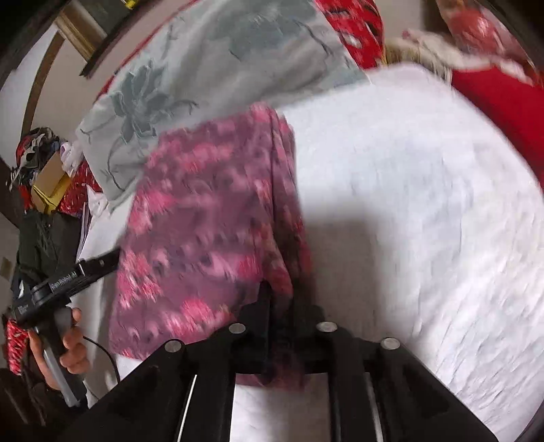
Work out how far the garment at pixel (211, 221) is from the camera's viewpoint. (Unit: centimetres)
Depth: 15.3 centimetres.
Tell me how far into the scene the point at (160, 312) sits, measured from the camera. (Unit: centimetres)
It's 13.8 centimetres away.
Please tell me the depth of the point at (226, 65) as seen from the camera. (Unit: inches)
Looks like 9.0 inches.
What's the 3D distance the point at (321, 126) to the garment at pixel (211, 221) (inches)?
Around 6.0 inches.
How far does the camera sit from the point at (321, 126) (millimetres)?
It's roughly 201 millimetres from the lens.
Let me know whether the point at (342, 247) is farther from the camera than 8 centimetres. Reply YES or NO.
YES.
